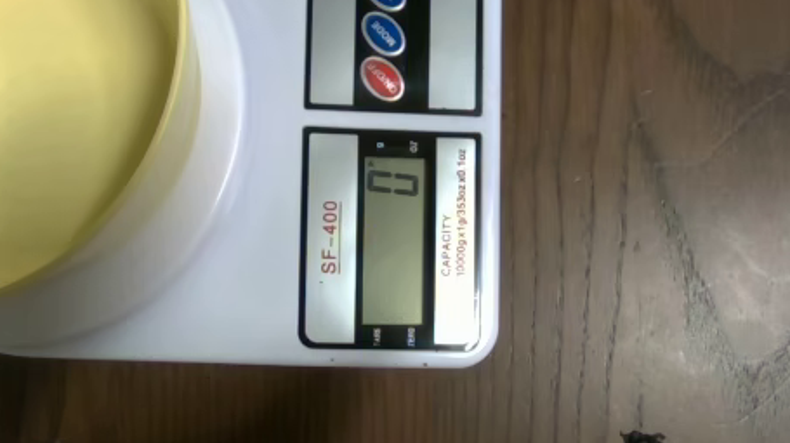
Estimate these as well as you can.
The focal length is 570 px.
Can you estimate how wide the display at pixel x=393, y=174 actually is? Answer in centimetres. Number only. 1.9
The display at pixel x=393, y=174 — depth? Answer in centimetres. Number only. 17.6
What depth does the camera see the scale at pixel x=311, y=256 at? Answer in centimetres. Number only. 17.4
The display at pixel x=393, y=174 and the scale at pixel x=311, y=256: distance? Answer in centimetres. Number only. 3.6
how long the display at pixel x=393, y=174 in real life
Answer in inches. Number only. 2.0
